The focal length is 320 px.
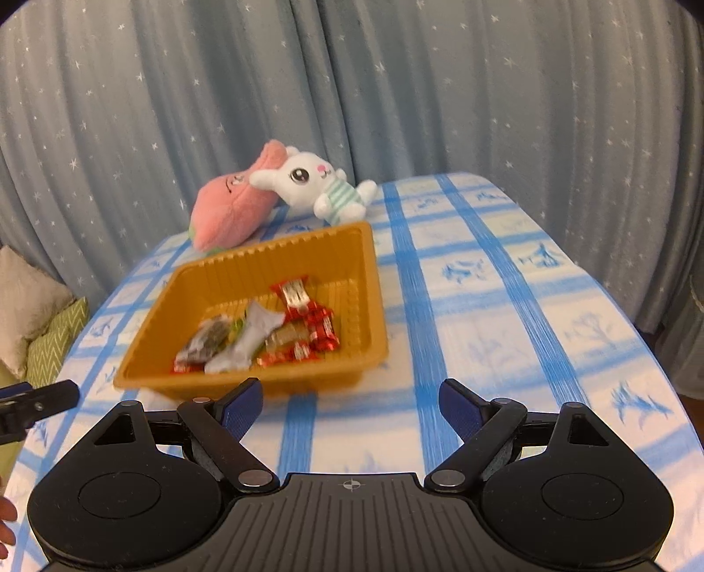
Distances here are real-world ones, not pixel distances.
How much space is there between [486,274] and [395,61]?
51.1 cm

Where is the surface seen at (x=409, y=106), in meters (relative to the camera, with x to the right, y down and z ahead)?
(0.127, -0.432, 0.615)

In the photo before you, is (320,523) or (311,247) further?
(311,247)

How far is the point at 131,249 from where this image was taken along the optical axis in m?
0.833

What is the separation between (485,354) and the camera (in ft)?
0.902

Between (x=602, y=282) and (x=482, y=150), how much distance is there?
2.147 feet

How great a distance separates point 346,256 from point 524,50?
64.1 cm

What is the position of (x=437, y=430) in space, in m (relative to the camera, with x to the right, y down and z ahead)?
(0.066, 0.095, 0.231)

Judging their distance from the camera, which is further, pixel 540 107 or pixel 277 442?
pixel 540 107

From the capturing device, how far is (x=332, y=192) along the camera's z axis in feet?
1.575

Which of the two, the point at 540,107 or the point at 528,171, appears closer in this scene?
the point at 540,107

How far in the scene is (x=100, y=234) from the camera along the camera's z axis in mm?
764

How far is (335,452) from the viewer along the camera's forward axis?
23.5 cm

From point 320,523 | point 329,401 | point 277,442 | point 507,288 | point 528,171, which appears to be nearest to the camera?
point 320,523

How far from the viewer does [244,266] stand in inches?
15.61

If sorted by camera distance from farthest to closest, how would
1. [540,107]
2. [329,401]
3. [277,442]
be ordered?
[540,107], [329,401], [277,442]

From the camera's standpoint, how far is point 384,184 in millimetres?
676

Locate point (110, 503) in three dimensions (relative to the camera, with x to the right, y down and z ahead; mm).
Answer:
(-44, 36, 39)

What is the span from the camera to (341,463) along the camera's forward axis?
22.8 centimetres

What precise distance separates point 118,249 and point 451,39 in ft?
3.463

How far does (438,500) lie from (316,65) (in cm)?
72.8

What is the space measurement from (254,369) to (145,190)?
2.509ft

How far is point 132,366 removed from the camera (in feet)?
0.916
